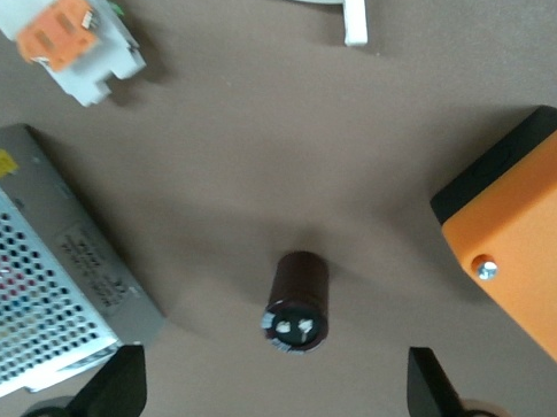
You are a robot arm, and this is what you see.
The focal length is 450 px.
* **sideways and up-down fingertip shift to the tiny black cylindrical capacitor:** Right by 0.8 cm, up by 1.8 cm
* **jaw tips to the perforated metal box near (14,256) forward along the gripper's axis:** 4.0 cm
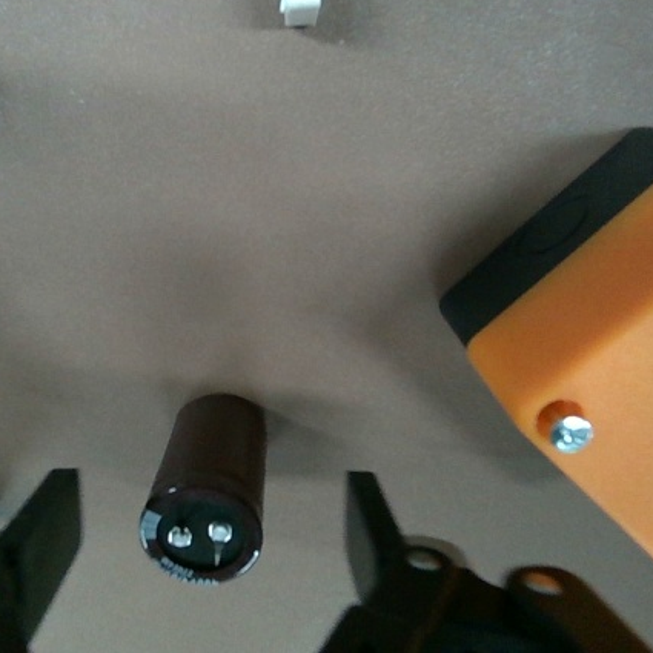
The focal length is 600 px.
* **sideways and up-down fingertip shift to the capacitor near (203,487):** Left by 0.0 cm, up by 1.9 cm
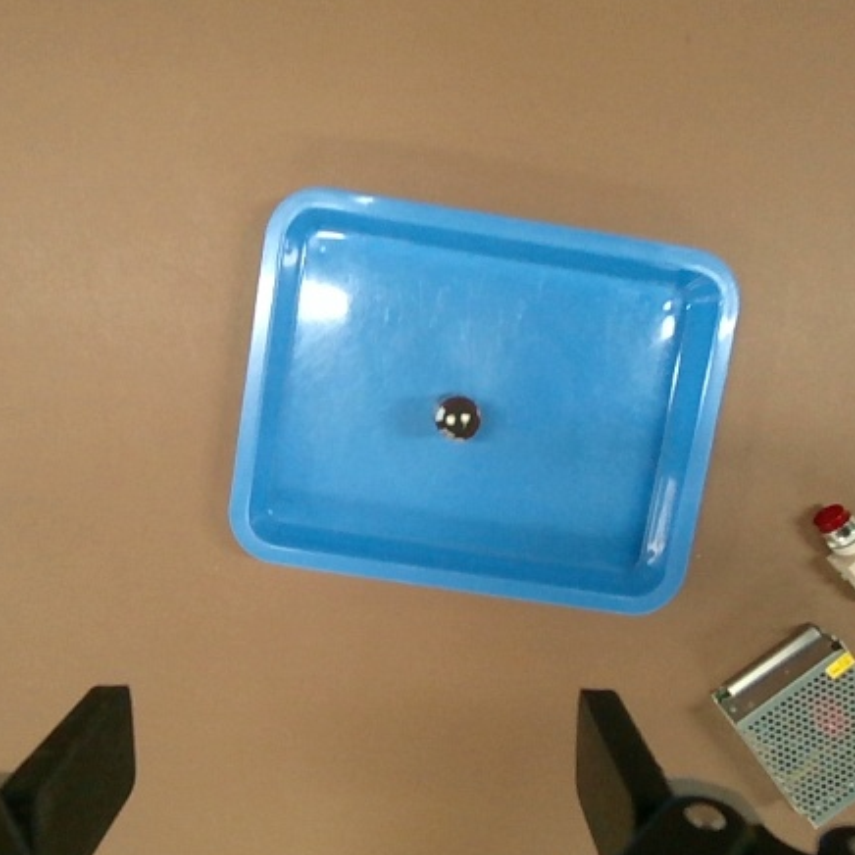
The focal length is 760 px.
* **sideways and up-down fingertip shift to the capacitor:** Right by 4.6 cm, up by 4.9 cm
